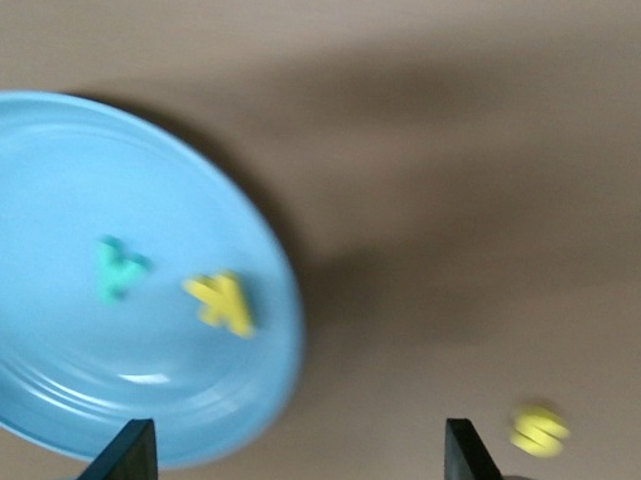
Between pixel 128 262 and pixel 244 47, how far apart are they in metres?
0.112

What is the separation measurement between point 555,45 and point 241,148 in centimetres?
13.0

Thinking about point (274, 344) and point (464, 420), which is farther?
point (274, 344)

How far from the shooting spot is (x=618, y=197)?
20.3 centimetres

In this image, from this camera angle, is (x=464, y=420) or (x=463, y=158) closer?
(x=464, y=420)

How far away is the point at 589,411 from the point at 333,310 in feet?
0.480

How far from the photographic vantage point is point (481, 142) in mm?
200

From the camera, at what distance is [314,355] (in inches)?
9.94

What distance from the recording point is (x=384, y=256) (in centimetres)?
22.5

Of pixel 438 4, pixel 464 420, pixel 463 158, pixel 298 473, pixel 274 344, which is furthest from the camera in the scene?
pixel 298 473

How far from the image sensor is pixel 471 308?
0.232 metres

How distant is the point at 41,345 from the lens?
10.09 inches

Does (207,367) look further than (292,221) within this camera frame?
Yes

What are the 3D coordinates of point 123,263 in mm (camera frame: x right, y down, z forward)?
(-93, 11, 231)

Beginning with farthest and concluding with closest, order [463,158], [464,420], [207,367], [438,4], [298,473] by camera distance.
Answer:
[298,473] → [207,367] → [463,158] → [438,4] → [464,420]

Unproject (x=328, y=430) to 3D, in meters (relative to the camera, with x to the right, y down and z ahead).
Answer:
(0.005, 0.107, 0.273)

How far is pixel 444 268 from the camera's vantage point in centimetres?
22.5

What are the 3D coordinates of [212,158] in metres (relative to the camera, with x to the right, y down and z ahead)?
(-0.047, -0.036, 0.214)

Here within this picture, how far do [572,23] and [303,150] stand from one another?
0.372ft

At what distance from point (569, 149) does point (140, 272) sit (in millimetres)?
197

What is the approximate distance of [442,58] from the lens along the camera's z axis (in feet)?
0.618

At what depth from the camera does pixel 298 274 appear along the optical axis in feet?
0.764

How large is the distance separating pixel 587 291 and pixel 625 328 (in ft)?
0.096
